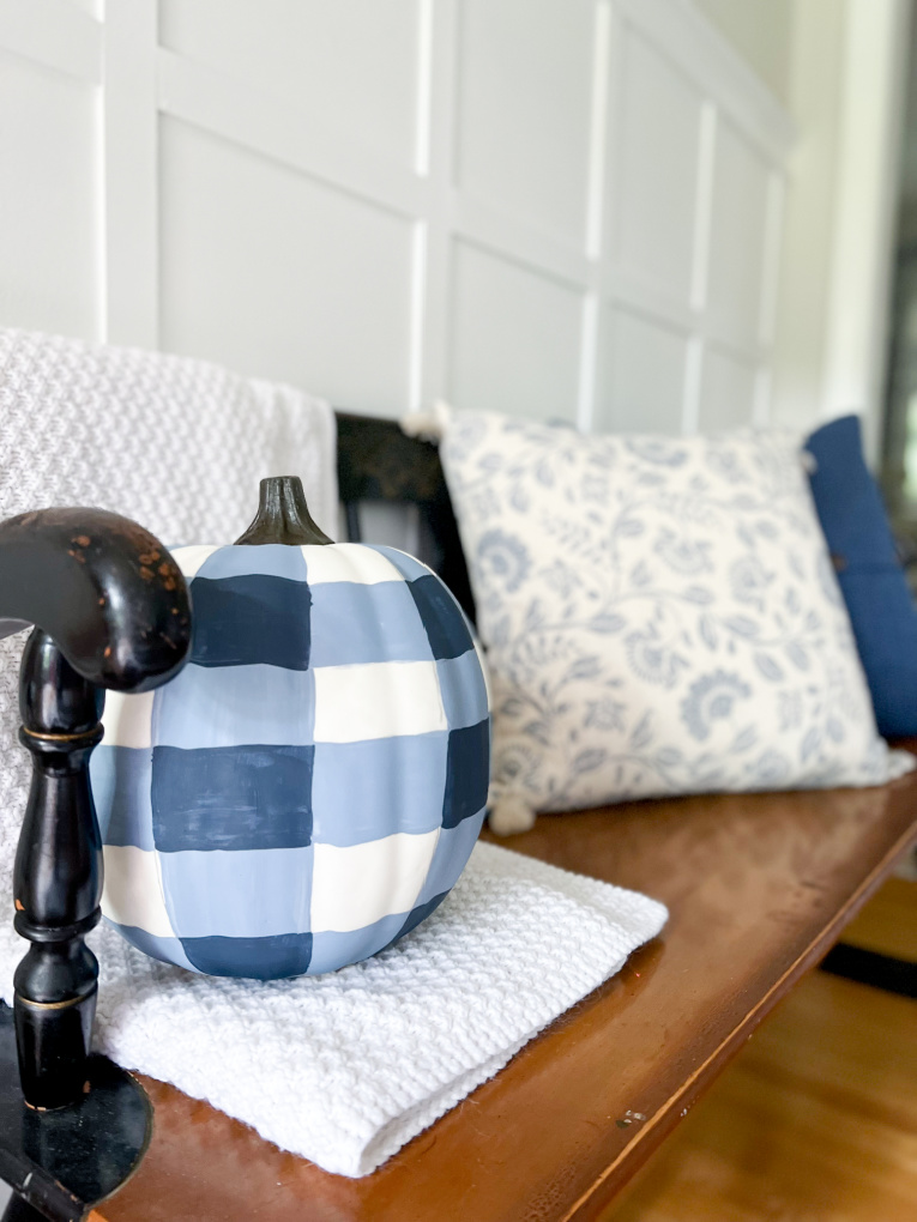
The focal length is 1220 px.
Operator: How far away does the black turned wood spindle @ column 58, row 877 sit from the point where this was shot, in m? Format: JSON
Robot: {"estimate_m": 0.556}
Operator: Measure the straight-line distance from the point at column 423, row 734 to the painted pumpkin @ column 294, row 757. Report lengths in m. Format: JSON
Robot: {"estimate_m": 0.066}
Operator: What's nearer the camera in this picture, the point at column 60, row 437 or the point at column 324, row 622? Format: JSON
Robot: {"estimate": "point at column 324, row 622"}
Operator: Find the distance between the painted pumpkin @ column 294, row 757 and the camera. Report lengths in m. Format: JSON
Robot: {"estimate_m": 0.569}
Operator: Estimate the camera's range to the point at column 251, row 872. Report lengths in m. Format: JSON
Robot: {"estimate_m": 0.570}
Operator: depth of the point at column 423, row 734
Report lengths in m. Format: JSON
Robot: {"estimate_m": 0.596}
